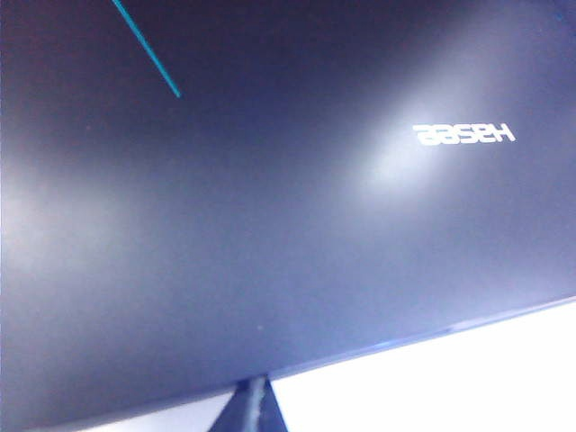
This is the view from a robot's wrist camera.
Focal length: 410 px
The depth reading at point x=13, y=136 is 0.122 m.
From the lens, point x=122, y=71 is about 0.148 m away.
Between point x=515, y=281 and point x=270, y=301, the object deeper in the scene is point x=515, y=281.
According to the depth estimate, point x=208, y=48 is 0.170 m from the camera.
